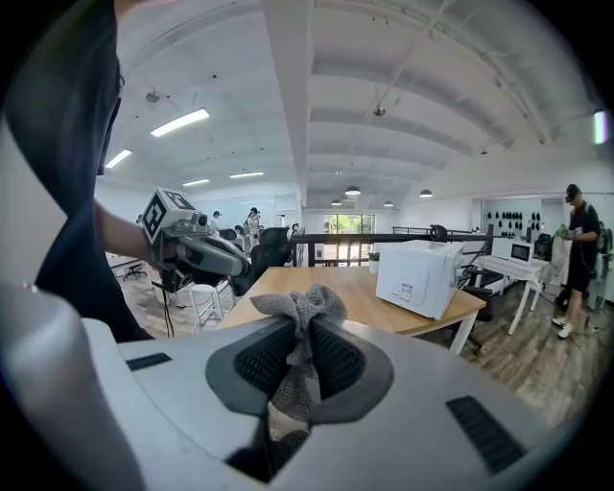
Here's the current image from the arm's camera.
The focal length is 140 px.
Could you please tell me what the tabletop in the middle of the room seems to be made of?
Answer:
Wood, or a wood-like material
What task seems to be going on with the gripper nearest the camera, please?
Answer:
The gripper seems to be holding a grey cloth near a table, perhaps to move it or wipe something.
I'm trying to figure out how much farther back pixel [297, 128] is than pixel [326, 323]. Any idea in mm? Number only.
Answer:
1256
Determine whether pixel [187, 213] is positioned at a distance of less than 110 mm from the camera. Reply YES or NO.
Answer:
NO
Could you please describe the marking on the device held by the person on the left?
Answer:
It has black-and-white square patterns that look like fiducial markers.
